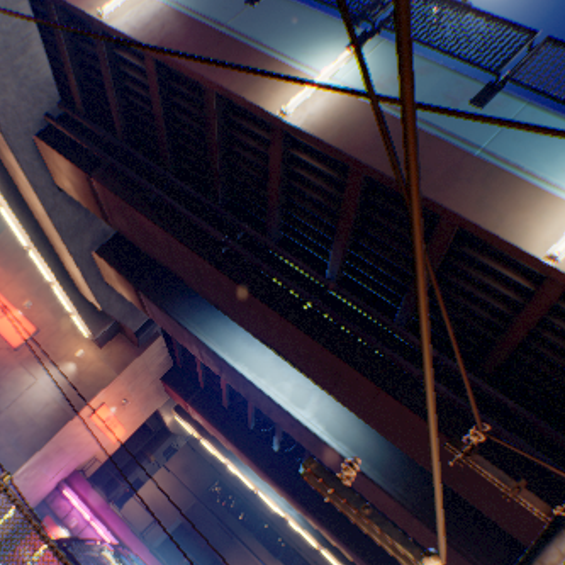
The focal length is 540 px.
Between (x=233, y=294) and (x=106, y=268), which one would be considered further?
(x=106, y=268)

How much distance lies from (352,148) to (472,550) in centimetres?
1099

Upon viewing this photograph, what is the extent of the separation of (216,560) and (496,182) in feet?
146

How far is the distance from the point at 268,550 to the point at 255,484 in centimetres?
1631

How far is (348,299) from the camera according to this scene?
12002 millimetres

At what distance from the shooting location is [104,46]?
12.8 meters

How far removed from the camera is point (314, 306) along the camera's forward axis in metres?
11.9

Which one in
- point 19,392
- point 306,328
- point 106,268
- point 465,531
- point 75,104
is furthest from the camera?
point 19,392

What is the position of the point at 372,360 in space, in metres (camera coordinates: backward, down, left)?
(-11.60, 1.67, -1.77)

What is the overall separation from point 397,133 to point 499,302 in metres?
3.34

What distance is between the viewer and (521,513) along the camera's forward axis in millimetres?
10689

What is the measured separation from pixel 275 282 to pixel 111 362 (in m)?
16.0

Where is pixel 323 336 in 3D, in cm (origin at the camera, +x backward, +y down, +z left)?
(-1190, 122, -80)

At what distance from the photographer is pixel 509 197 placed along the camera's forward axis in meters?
9.35

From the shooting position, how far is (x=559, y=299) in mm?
9396

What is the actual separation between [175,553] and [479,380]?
1669 inches

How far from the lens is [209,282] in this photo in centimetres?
1379

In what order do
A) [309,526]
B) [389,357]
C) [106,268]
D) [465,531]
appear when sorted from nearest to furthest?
[389,357] < [465,531] < [106,268] < [309,526]

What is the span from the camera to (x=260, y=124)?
37.9 ft

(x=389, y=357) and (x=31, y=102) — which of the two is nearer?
(x=389, y=357)

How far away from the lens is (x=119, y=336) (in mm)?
26625

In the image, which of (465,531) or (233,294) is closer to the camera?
(233,294)

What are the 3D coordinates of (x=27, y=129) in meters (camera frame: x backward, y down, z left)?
(-15.18, -4.26, 7.19)
